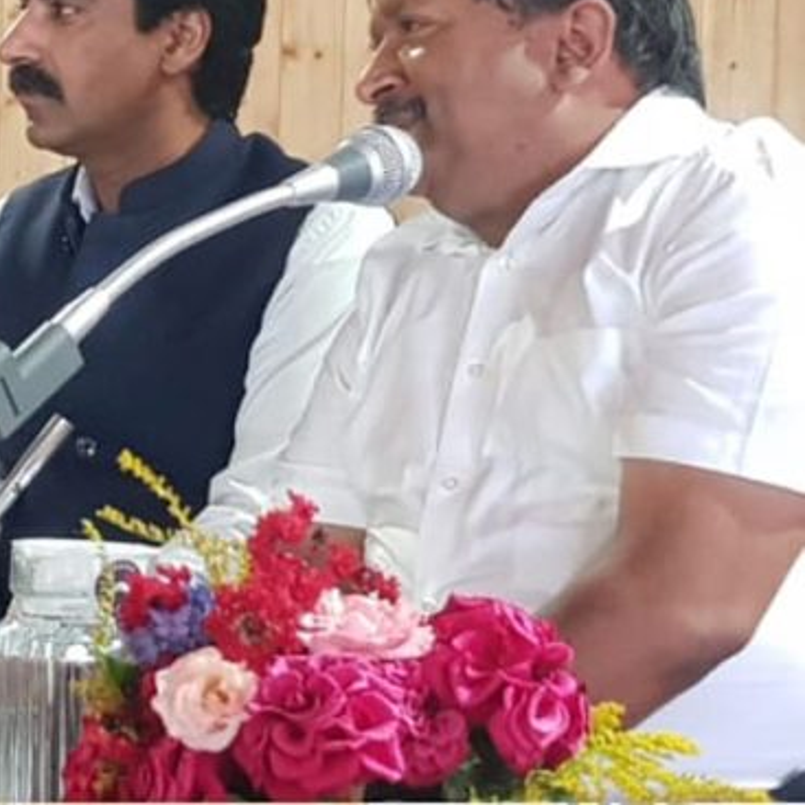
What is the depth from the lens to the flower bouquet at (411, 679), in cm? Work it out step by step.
Edges: (62, 788), (769, 797)
Real size parallel to the image plane ≈ 30.0 cm
Apparent size = sqrt((769 - 62)^2 + (797 - 788)^2) = 707 px
Focal length ≈ 3960 px
Depth = focal length * real size / apparent size = 3960 * 30.0 / 707 = 168.0 cm
